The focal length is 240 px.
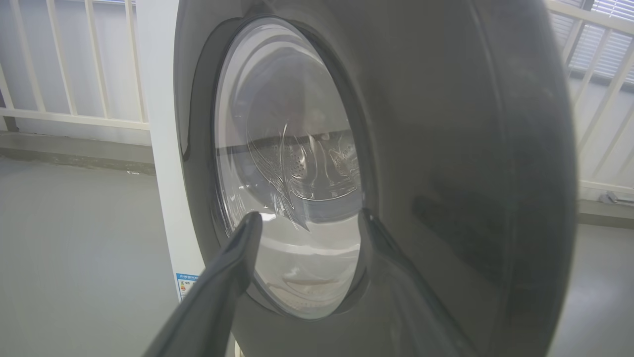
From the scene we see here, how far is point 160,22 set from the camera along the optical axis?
344 mm

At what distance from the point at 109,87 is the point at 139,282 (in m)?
1.12

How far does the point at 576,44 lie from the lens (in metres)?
1.13

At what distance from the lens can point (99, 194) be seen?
1.04 meters

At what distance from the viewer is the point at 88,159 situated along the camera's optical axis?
1247 millimetres

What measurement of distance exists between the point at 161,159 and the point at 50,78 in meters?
1.44

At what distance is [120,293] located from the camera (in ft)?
2.05

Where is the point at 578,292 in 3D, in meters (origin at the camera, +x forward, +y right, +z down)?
(0.852, 0.949, 0.372)

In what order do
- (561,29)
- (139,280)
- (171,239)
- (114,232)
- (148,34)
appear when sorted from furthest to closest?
(561,29)
(114,232)
(139,280)
(171,239)
(148,34)

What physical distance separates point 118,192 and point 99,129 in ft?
2.00

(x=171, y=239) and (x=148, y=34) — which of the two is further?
(x=171, y=239)

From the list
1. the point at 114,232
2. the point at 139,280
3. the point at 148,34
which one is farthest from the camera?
the point at 114,232

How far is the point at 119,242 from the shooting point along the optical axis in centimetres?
79.3

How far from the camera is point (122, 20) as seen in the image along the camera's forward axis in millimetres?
1079

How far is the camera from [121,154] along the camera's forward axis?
1.31m

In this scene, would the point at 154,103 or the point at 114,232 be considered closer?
the point at 154,103

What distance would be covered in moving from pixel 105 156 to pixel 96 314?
1057 mm

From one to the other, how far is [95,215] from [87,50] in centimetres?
85.4

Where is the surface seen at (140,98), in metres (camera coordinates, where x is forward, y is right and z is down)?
(1.218, -0.915, -0.474)

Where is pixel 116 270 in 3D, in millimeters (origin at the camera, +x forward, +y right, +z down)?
(692, -592, 232)

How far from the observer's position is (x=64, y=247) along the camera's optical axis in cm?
74.1

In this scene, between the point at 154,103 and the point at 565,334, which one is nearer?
the point at 154,103
